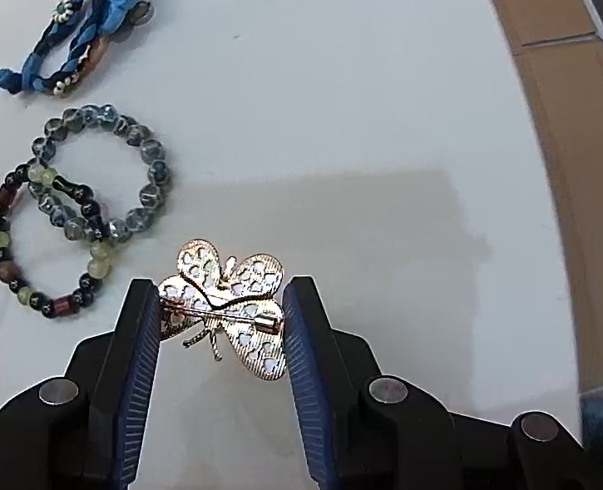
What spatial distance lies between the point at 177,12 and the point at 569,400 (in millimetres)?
218

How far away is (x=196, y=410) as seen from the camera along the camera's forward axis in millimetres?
173

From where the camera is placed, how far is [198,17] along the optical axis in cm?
20.2

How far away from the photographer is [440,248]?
16.7 cm

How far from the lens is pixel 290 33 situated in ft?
0.629

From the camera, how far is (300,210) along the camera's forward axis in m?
0.179

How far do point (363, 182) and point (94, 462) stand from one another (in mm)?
133

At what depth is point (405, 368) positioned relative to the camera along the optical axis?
0.162m

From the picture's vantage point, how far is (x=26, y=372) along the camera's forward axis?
0.187 metres

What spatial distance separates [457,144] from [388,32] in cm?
5.2

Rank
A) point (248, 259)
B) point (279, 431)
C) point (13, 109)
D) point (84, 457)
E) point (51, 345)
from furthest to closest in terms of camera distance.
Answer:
point (13, 109)
point (51, 345)
point (279, 431)
point (248, 259)
point (84, 457)

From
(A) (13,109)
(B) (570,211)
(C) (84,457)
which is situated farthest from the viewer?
(B) (570,211)

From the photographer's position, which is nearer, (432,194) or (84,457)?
(84,457)

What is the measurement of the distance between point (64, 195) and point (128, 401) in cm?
14.7

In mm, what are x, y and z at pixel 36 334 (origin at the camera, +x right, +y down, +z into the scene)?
(-107, 40, 190)

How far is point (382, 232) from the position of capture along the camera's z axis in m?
0.172

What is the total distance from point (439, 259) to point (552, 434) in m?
0.099

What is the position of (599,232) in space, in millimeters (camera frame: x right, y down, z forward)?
(376, -1, 567)

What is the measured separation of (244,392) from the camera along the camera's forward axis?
0.171 metres

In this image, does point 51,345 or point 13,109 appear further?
point 13,109

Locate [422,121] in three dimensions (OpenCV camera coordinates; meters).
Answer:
(0.044, -0.042, 0.175)

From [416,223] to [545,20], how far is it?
628 millimetres

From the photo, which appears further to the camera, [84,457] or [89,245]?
[89,245]
